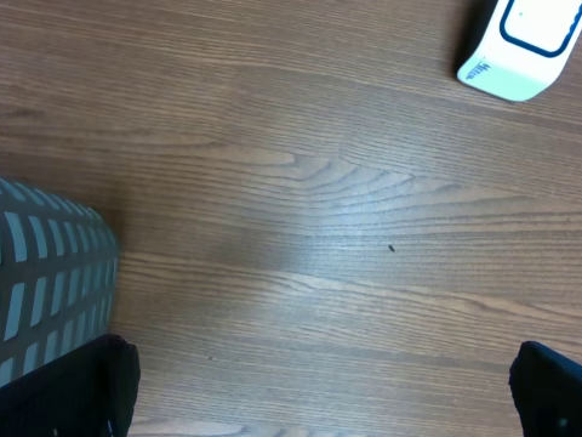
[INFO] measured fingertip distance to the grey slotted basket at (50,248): 0.20 meters
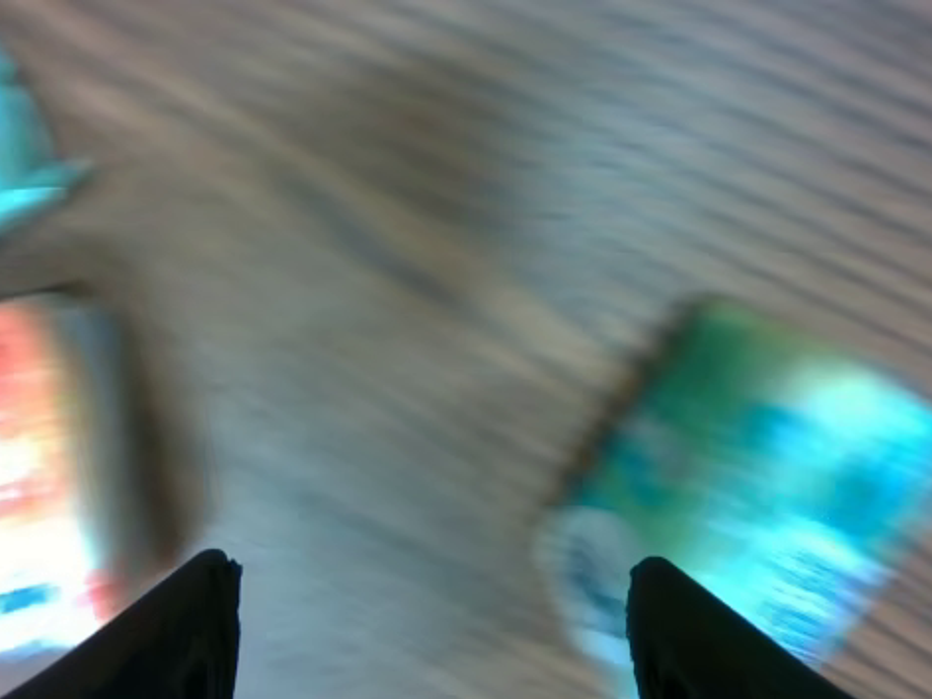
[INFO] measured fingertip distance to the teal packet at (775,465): 0.10 meters
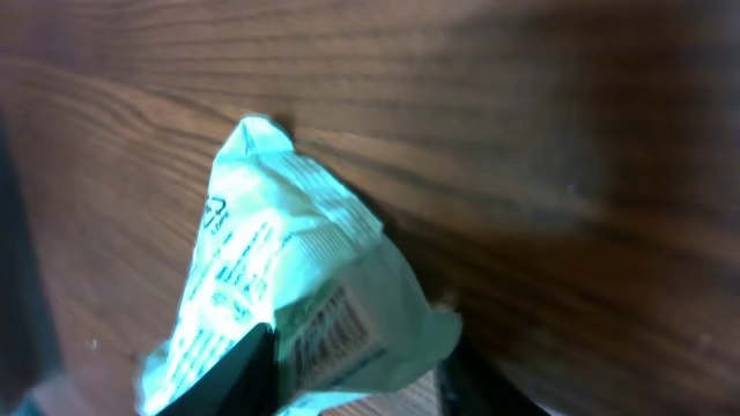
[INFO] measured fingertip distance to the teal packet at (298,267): 0.03 meters
